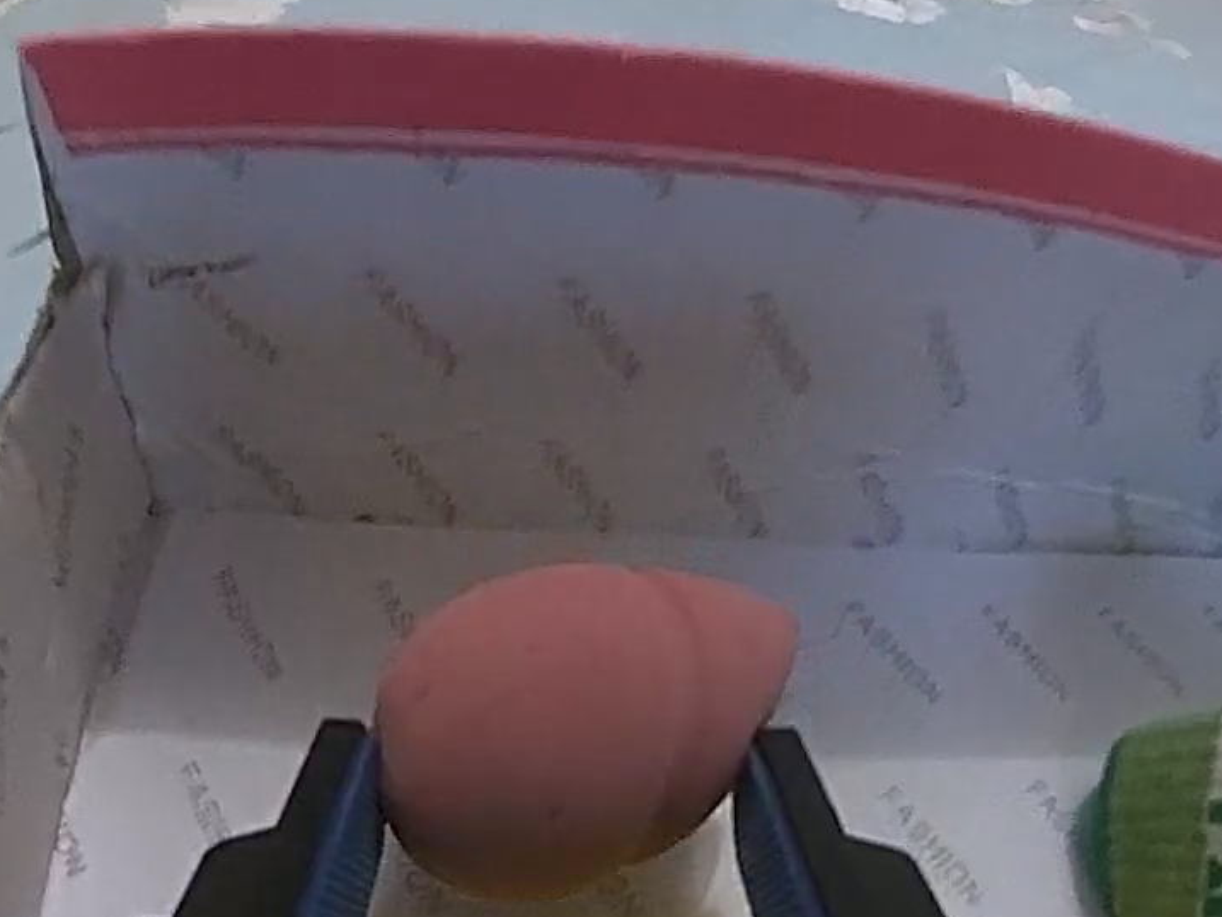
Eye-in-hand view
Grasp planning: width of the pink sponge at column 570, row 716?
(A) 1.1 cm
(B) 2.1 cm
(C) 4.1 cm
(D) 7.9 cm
C
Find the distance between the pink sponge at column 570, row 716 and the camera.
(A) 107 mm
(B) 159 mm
A
